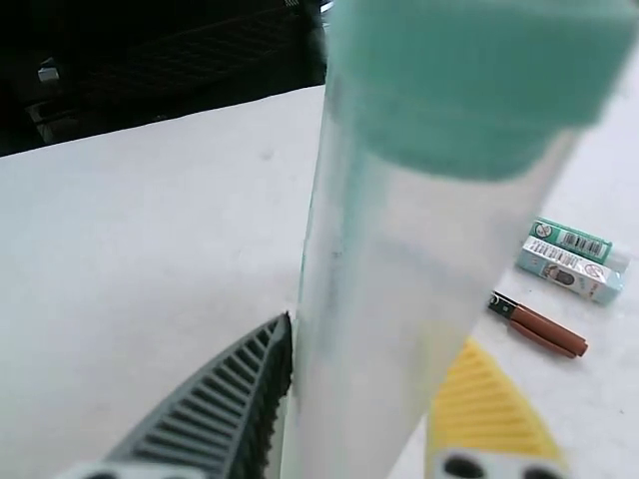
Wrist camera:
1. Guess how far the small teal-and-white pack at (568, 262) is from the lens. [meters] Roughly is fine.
About 0.28 m from the camera.
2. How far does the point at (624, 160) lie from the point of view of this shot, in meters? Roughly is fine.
It's about 0.36 m away.
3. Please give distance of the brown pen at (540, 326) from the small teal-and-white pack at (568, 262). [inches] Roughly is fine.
roughly 2 in
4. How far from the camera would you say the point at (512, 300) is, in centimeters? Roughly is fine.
Its depth is about 27 cm.
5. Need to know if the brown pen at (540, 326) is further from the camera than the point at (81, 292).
no
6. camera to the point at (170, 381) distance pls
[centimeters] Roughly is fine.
About 25 cm from the camera.
